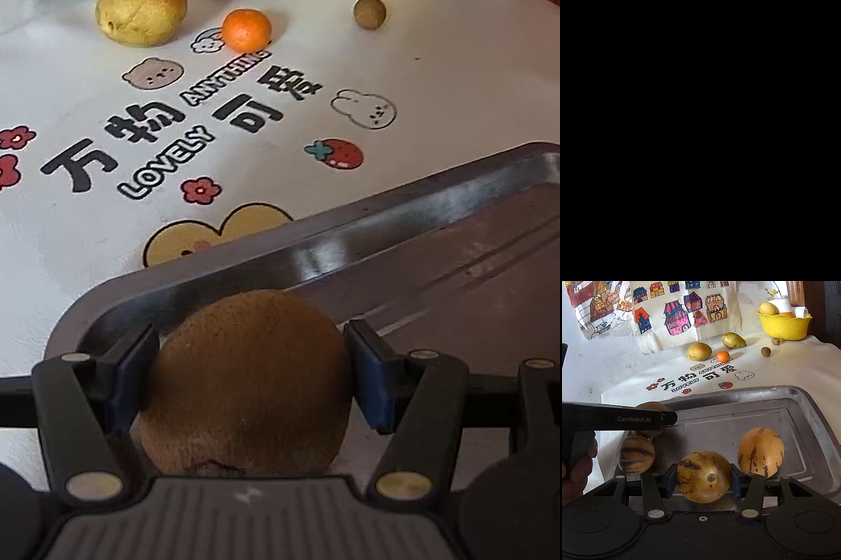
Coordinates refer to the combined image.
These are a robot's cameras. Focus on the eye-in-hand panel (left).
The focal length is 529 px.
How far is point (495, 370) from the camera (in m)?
0.19
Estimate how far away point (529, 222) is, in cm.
25.0
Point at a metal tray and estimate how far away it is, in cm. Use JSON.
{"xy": [494, 253], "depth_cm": 23.3}
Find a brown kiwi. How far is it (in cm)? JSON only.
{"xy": [245, 385], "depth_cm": 11.8}
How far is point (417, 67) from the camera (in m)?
0.37
